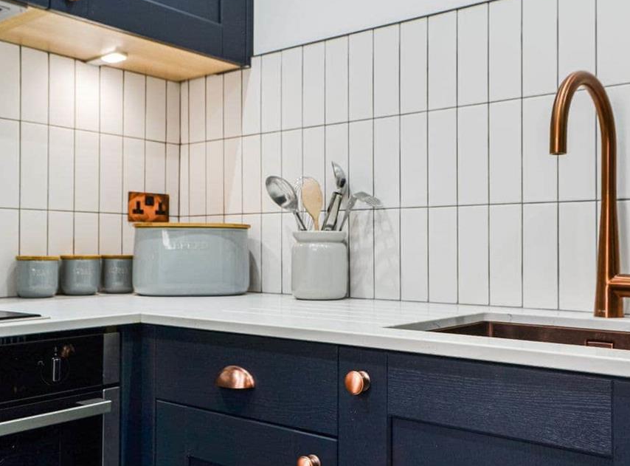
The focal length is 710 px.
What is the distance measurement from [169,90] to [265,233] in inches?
22.8

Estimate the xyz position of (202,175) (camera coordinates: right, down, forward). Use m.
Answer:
(-0.34, -0.17, 2.15)

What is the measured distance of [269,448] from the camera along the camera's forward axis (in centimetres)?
121

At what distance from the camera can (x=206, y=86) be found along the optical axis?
2.14 m

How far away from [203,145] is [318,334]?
45.2 inches

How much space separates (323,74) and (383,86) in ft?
0.64

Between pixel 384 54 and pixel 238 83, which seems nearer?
pixel 384 54

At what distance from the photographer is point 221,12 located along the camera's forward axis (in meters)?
1.93

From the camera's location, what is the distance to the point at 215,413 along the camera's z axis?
1301 millimetres

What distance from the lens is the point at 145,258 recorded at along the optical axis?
5.89 ft

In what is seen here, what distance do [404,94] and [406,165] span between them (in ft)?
0.56

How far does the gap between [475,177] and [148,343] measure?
78 cm

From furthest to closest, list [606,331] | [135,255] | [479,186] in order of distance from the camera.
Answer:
[135,255] > [479,186] > [606,331]

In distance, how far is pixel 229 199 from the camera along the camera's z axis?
2.07 meters

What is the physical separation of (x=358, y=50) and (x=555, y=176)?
0.61 m

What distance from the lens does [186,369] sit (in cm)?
135

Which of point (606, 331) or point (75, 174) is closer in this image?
point (606, 331)

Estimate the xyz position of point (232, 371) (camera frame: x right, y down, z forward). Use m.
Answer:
(-0.15, 0.24, 1.26)

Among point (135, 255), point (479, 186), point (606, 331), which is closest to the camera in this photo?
point (606, 331)

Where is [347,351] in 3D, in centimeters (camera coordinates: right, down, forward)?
(5, 19, 111)

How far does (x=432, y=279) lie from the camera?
1627mm

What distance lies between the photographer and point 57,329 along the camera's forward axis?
1.28 metres

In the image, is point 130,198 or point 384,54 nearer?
point 384,54
